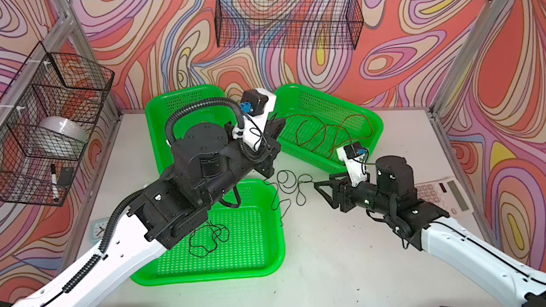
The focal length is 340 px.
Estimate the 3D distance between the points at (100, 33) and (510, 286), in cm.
114.3
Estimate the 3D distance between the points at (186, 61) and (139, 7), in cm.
21.9
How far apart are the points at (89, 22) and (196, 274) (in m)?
0.785
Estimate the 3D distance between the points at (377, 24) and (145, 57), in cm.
74.8
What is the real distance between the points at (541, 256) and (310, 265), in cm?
55.0
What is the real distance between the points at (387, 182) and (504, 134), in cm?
52.4
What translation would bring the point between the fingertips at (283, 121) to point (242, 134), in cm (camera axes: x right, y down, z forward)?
-6.7, 2.6, -10.8
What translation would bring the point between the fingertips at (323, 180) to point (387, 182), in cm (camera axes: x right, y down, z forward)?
9.3, -1.5, -17.8
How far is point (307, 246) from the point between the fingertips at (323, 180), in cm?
20.3
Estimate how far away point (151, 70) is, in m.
1.145
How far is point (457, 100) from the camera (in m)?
1.170
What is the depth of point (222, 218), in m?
0.954
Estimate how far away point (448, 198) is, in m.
0.978
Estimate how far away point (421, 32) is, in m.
1.063
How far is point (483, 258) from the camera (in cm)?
50.1
